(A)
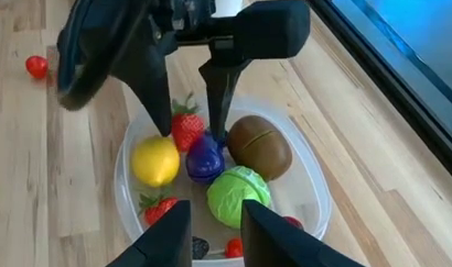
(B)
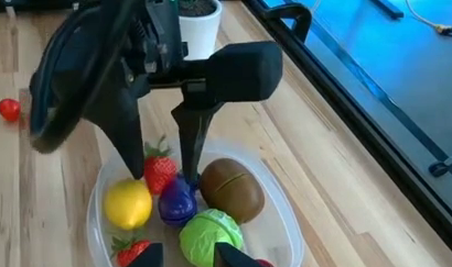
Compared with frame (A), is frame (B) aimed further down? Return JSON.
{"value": "no"}
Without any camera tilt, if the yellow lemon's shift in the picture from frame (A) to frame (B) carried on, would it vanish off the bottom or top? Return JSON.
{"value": "bottom"}
